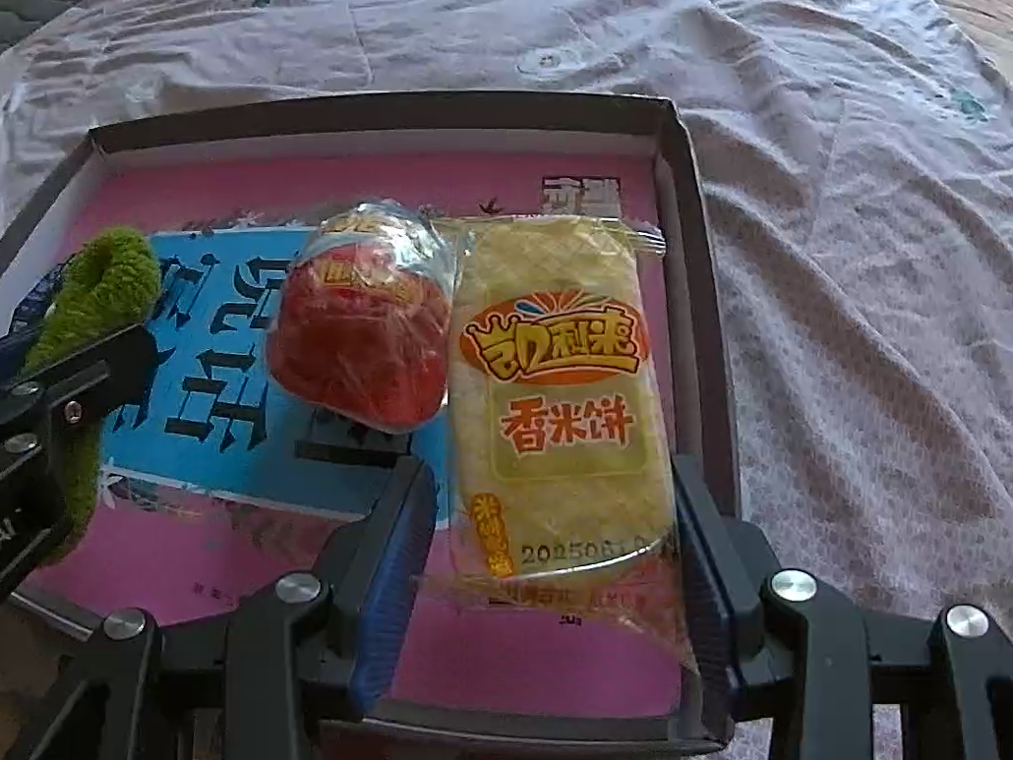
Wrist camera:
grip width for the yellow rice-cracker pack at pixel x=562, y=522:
38 mm
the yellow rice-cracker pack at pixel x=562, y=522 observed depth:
95 mm
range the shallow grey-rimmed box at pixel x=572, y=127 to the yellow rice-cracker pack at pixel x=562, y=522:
189 mm
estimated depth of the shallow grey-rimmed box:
246 mm
